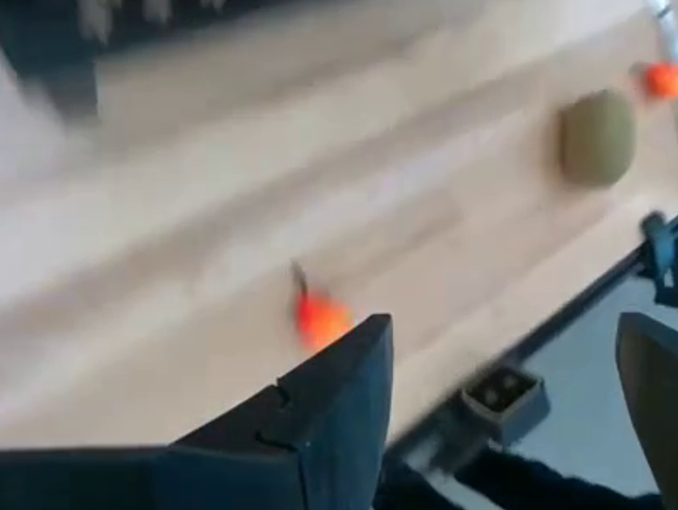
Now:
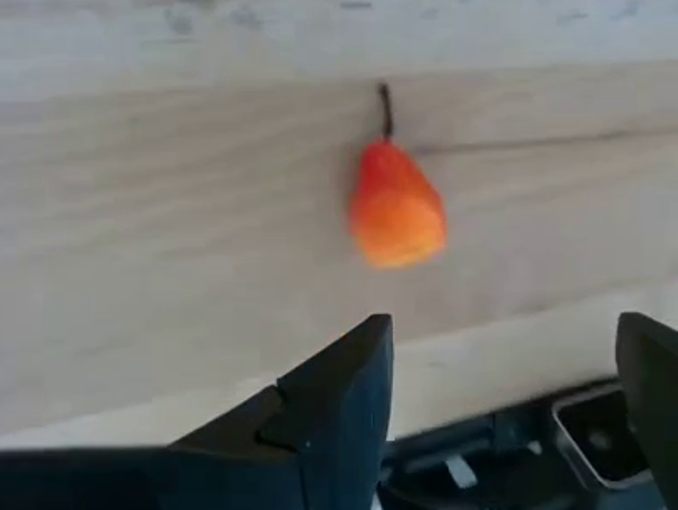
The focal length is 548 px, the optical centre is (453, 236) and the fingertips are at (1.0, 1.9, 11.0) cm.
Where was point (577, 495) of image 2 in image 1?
[491, 430]
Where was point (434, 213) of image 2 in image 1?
[344, 310]
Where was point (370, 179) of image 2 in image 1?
[305, 311]
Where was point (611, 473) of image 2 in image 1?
[501, 408]
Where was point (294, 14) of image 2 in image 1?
[240, 253]
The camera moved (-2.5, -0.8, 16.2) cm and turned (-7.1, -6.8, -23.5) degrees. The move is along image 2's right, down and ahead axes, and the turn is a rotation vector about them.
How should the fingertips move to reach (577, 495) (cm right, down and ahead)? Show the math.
Match in image 1: (491, 430)
Lens distortion: small
Corrected for the turn = (491, 430) rotated by (7.1, 6.8, 23.5) degrees = (488, 371)
Shift in y = 371 - 495 = -124 px
Pixels from centre = 371 - 236 = 135 px
Depth = (focal length * move down - pixels from centre * move ahead) / shift = (548 * (-0.8) - 135 * 16.2) / (-124) = (-438.4 - 2187) / (-124) = -2625.4 / (-124) = 21.2 cm
Right of the camera = (x - centre x) * depth / focal length = (577 - 453) * 21.2 / 548 = 4.8 cm
Down from the camera = (y - centre y) * depth / focal length = (495 - 236) * 21.2 / 548 = 10.0 cm
From the fingertips = (right, down, depth) - fingertips = (4.8, 10.0, 21.2) - (1.0, 1.9, 11.0) = (3.8, 8.1, 10.2) cm
If I closed now, would that point be between the fingertips? no
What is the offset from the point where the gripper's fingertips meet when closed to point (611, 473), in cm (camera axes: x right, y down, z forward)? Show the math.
Match in image 1: (501, 408)
Lens distortion: small
Corrected for the turn = (501, 408) rotated by (7.1, 6.8, 23.5) degrees = (505, 357)
Shift in y = 357 - 473 = -116 px
Pixels from centre = 357 - 236 = 121 px
Depth = (focal length * move down - pixels from centre * move ahead) / shift = (548 * (-0.8) - 121 * 16.2) / (-116) = (-438.4 - 1960.2) / (-116) = -2398.6 / (-116) = 20.7 cm
Right of the camera = (x - centre x) * depth / focal length = (611 - 453) * 20.7 / 548 = 6.0 cm
Down from the camera = (y - centre y) * depth / focal length = (473 - 236) * 20.7 / 548 = 9.0 cm
From the fingertips = (right, down, depth) - fingertips = (6.0, 9.0, 20.7) - (1.0, 1.9, 11.0) = (5.0, 7.1, 9.7) cm
If I closed now, would that point be between the fingertips? no
